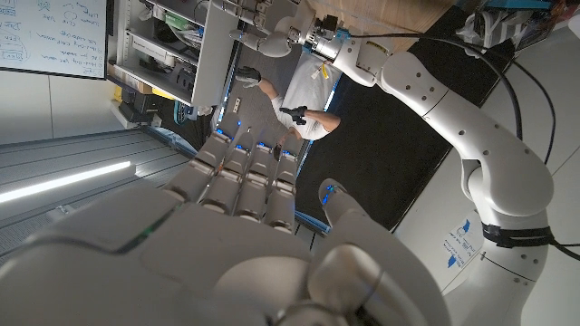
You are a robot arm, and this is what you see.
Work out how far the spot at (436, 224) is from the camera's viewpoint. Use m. 1.42m
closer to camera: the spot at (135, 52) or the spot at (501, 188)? the spot at (501, 188)
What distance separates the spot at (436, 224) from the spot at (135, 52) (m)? 2.97m
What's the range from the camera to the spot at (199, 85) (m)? 1.77m
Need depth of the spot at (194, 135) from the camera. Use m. 2.24m
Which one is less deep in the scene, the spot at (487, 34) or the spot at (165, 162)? the spot at (487, 34)
